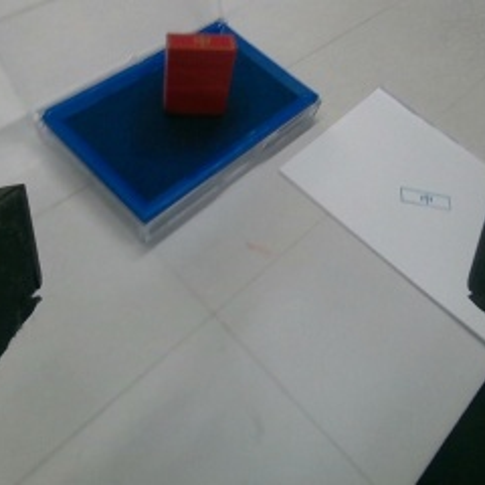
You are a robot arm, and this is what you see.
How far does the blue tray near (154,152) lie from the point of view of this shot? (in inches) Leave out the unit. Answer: 8.7
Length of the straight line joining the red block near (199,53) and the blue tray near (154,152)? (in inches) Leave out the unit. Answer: 2.0
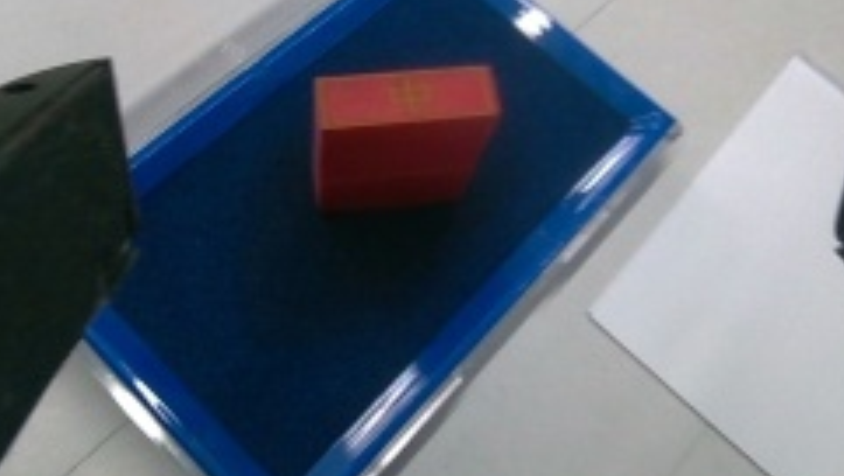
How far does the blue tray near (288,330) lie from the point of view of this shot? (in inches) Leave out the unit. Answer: 6.2
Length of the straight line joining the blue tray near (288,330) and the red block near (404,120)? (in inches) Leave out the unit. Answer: 2.1
